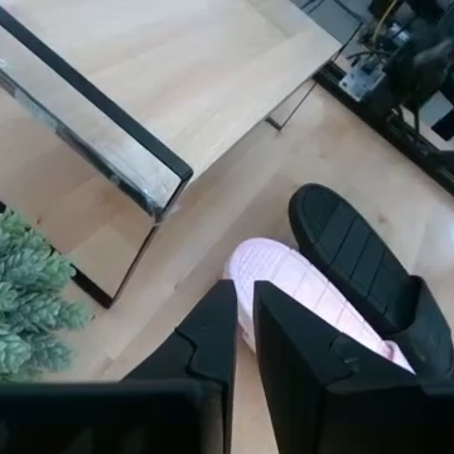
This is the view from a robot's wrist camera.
> If the gripper were lined up over the black slide near (341, 245) but meant to reach the pink slide near (265, 260), which way should it shift in the image, left or right?
(1) left
(2) right
(1)
> If the black slide near (341, 245) were pulled directly toward the pink slide near (265, 260), would it move to the left or right in the image?
(1) left
(2) right
(1)
